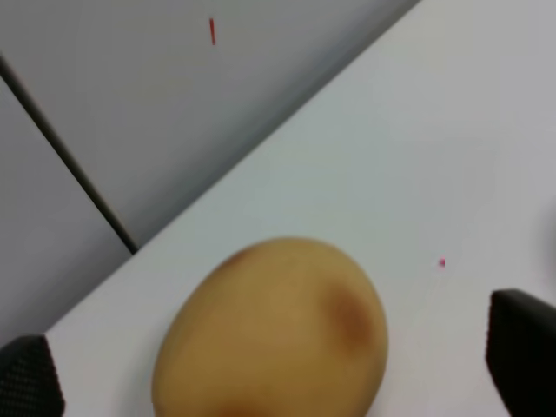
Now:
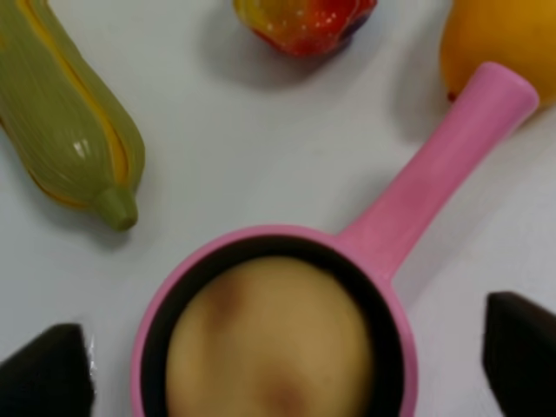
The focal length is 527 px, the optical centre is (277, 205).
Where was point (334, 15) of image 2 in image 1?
out of view
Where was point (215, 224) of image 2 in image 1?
out of view
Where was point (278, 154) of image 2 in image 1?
out of view
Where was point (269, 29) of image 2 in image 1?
out of view
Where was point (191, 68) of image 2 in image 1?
out of view
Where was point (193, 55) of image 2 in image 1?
out of view
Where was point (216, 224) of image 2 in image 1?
out of view
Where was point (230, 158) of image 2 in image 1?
out of view
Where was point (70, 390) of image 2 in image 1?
on the gripper
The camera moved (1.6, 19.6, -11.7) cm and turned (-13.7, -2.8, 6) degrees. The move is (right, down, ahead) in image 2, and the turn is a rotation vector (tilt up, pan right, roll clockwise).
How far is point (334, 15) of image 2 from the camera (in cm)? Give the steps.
Same point in image 1: out of view, so can't triangulate
Depth ~ 23.0 cm
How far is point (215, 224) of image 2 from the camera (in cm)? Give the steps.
Same point in image 1: out of view, so can't triangulate
Depth ~ 23.8 cm
